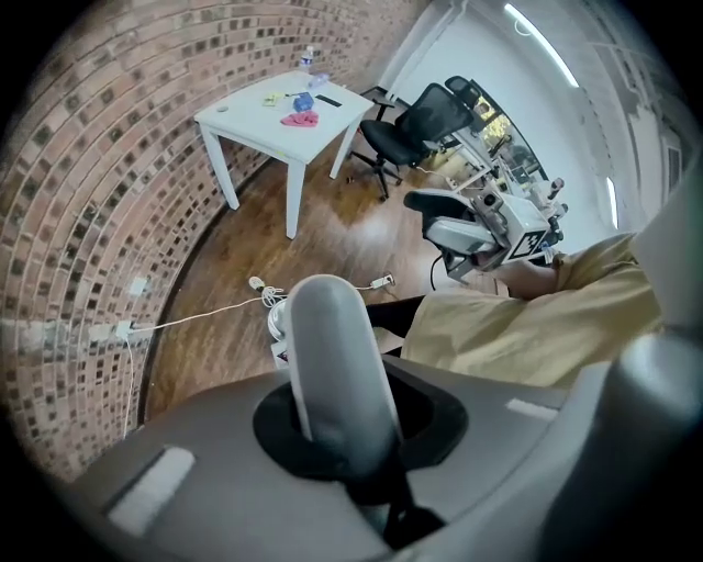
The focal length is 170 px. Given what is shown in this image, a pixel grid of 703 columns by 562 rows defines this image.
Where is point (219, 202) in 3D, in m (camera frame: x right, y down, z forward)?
(-0.909, -0.492, 0.876)

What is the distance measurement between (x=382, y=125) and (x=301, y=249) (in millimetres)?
1244

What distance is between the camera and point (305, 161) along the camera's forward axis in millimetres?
515

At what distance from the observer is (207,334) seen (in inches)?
32.42

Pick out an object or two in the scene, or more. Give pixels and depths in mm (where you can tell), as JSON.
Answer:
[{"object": "black office chair", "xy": [412, 126], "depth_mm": 1112}, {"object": "long rounded grey plastic handle", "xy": [331, 352]}]

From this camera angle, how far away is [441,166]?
7.572ft

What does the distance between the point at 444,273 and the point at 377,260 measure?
0.82 meters

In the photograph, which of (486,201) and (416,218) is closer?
(486,201)

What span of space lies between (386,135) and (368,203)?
61.6cm

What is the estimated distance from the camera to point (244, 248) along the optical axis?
102.1 centimetres

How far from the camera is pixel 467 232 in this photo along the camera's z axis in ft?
0.55

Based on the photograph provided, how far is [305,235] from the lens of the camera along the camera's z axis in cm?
121.0

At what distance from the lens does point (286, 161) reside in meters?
0.53

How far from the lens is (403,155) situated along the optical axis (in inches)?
42.48

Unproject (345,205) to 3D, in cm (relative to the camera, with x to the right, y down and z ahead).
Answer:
(-8.4, -61.8, 139.6)

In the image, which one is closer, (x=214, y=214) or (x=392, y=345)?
(x=214, y=214)

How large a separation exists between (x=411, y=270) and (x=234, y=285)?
4.767ft
